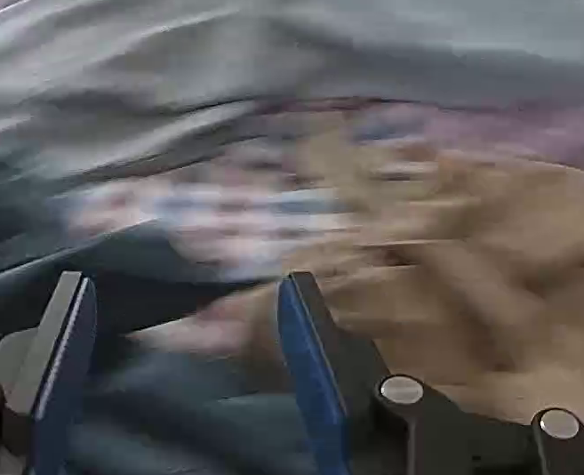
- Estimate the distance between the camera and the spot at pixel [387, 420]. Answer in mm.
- Looks like 80 mm.
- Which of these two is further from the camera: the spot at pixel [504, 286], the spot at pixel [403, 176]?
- Farther: the spot at pixel [403, 176]
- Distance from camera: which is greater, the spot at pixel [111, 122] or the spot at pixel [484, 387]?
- The spot at pixel [111, 122] is the more distant one.
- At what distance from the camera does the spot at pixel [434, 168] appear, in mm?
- I'd estimate 429 mm.
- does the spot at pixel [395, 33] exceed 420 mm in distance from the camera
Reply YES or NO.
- YES
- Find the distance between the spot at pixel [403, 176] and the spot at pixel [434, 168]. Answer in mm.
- Roughly 70 mm in a straight line.
